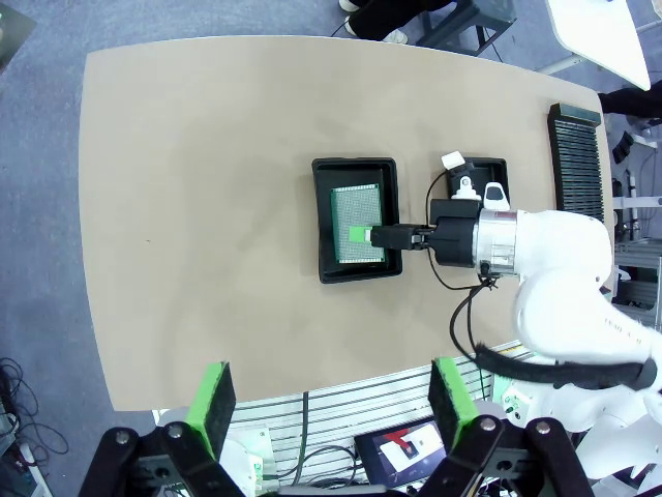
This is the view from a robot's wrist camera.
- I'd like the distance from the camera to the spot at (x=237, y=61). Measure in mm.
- 530 millimeters
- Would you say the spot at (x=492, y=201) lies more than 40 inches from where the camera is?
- nope
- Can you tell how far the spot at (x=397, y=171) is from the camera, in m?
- 0.617 meters
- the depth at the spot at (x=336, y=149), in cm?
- 58.6 centimeters
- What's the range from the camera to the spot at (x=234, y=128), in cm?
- 53.8 centimeters
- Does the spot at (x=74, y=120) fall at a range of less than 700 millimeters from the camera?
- nope
